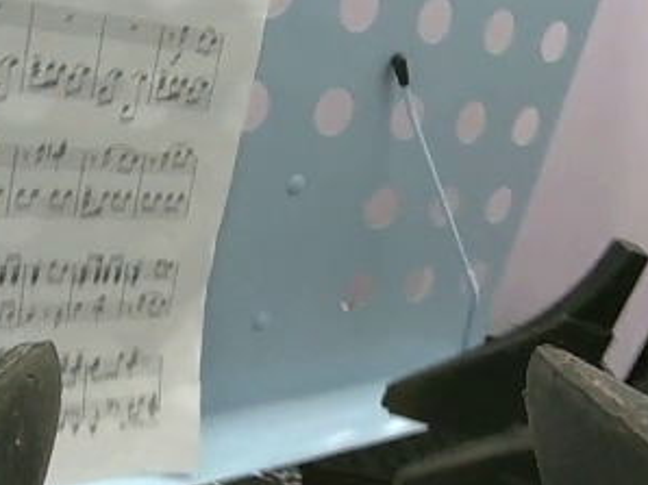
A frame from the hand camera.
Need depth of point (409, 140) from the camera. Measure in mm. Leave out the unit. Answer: 384
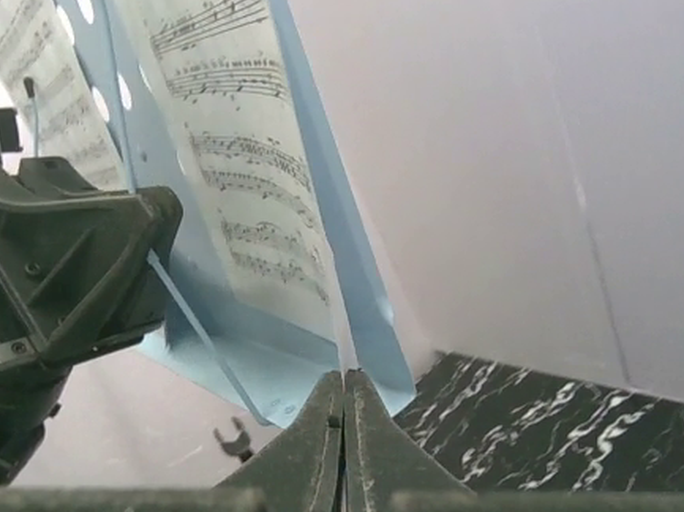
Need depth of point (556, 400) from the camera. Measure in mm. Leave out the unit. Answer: 873
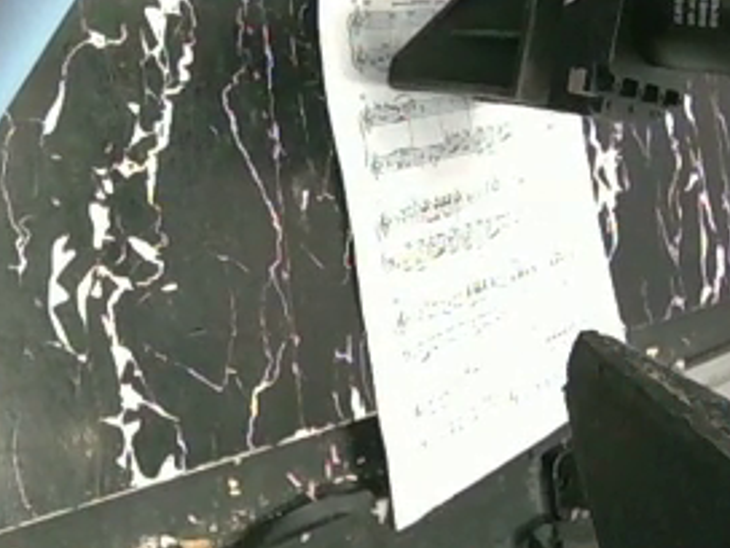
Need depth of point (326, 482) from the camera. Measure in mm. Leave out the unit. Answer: 424
